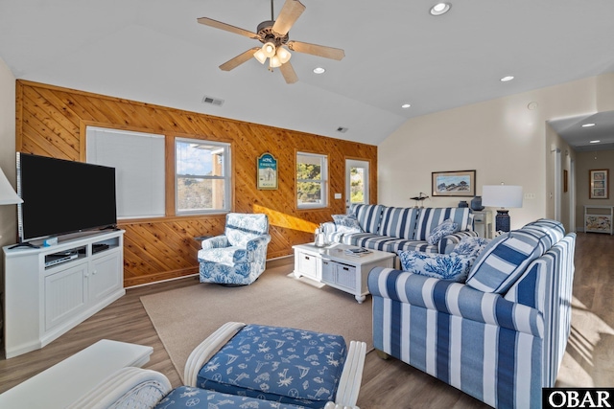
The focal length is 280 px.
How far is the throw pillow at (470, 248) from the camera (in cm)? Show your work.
Endpoints: (450, 253), (490, 240)
Physical size ≈ 31.0 cm
Apparent size = √((490 − 450)² + (253 − 240)²) = 42 px
Depth = focal length × physical size ÷ apparent size = 280 × 31.0 ÷ 42 = 206.7 cm
